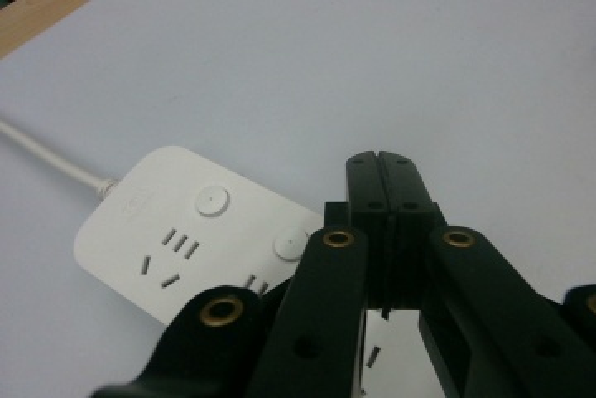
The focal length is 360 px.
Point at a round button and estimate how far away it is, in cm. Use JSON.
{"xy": [212, 196], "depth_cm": 15.9}
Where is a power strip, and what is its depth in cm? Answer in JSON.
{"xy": [189, 231], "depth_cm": 15.4}
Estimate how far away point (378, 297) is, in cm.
8.0
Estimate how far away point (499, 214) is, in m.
0.18
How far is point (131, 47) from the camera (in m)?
0.25
